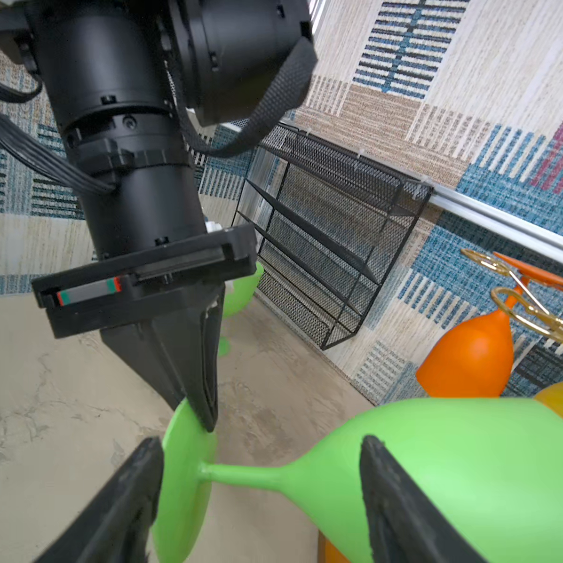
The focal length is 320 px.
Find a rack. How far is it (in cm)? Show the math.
Pixel: (332, 209)
Opposite edges: (273, 304), (353, 152)
Span in pixels = √((353 - 273)² + (304 - 152)²) = 172 px
Actual span ≈ 36.9 cm
Depth = focal length × actual span / span in pixels = 320 × 36.9 / 172 = 68.7 cm
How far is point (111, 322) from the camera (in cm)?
14.0
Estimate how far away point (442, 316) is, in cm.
57.5
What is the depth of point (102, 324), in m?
0.141
